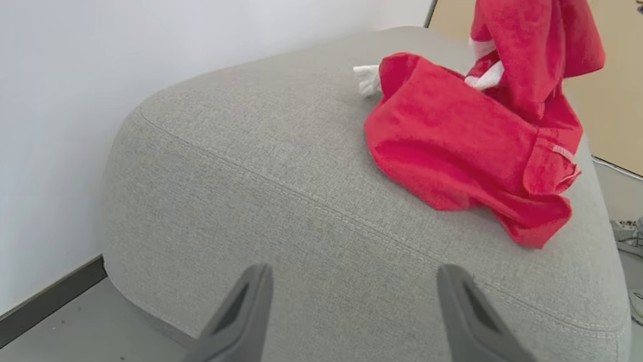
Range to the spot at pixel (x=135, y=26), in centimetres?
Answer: The depth is 51.0 centimetres.
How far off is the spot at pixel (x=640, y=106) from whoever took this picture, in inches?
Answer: The camera is 57.7 inches from the spot at pixel (x=640, y=106).
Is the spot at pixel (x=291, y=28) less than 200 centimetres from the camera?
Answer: yes
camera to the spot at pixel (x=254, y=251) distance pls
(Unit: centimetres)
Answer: Roughly 36.8 centimetres.
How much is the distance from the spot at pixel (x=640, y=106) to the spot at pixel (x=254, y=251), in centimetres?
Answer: 171.2 centimetres or so.
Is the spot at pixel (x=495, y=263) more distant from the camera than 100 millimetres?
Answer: yes
